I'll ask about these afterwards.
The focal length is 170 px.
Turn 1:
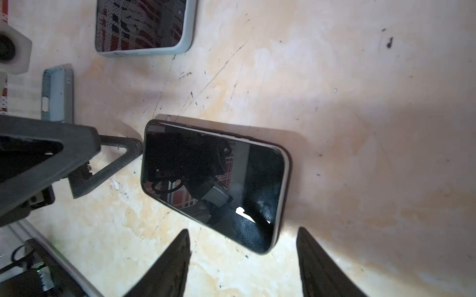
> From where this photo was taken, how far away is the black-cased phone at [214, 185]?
About 5.3 inches.
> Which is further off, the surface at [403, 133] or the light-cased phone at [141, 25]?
It would be the light-cased phone at [141, 25].
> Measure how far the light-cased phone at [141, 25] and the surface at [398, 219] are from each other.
10.0 inches or so.
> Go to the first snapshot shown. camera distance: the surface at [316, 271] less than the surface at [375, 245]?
Yes
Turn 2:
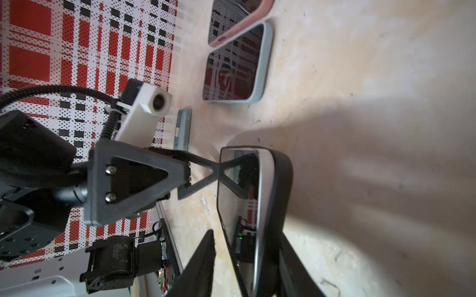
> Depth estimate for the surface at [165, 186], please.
5.5 inches.
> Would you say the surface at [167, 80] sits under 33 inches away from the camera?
Yes
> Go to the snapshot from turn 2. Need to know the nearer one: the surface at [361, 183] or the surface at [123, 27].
The surface at [361, 183] is nearer.
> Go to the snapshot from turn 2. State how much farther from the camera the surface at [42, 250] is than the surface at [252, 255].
Just about 17.8 inches.
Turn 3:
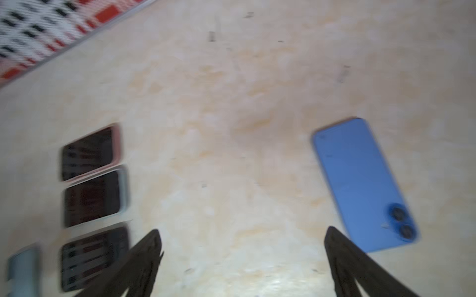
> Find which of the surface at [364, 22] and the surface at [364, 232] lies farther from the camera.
My answer is the surface at [364, 22].
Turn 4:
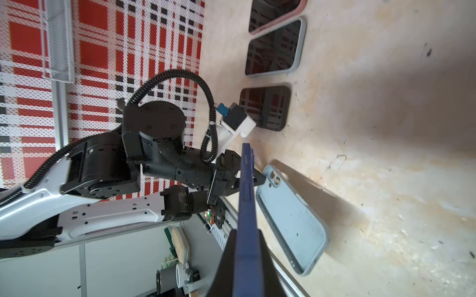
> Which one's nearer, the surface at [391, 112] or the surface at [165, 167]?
the surface at [391, 112]
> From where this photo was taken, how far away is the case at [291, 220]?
The camera is 9.6 inches from the case at [291, 220].
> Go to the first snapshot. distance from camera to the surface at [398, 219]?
Roughly 3.8 inches from the viewpoint.
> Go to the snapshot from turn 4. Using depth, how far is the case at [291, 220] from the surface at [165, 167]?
Close to 7.9 inches.
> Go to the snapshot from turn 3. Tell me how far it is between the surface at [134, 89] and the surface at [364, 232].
17.2 inches or so.
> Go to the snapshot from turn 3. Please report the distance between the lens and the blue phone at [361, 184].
Around 8.1 inches.
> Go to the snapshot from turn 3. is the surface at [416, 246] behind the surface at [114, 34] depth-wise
No
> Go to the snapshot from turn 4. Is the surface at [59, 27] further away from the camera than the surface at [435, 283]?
Yes
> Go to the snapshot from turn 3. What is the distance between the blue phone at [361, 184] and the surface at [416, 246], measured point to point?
That's roughly 3.2 inches.
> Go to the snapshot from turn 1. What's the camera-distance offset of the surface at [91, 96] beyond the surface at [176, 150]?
Roughly 3.1 inches farther from the camera.
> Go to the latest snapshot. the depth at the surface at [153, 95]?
Roughly 26.4 inches.
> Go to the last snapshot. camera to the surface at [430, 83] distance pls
That's 5.8 inches.
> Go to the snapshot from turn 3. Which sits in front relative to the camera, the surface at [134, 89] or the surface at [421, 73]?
It looks like the surface at [421, 73] is nearer.
